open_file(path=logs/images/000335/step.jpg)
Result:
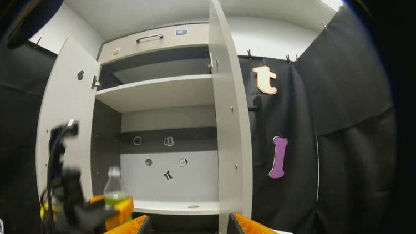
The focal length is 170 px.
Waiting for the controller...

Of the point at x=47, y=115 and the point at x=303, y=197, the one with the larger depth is the point at x=303, y=197.
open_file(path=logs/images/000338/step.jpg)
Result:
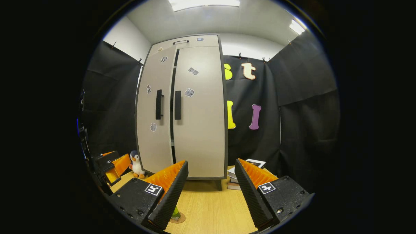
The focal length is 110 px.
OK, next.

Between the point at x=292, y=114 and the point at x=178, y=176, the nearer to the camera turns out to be the point at x=178, y=176.
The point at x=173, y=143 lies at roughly 393 mm from the camera.
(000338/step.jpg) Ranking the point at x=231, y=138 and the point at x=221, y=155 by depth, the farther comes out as the point at x=231, y=138.
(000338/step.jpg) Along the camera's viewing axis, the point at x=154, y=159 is 396 mm out.
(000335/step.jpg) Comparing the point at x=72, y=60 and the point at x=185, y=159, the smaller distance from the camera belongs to the point at x=72, y=60.
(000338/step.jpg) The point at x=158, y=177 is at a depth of 87 mm.
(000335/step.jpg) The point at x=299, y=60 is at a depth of 1074 mm.
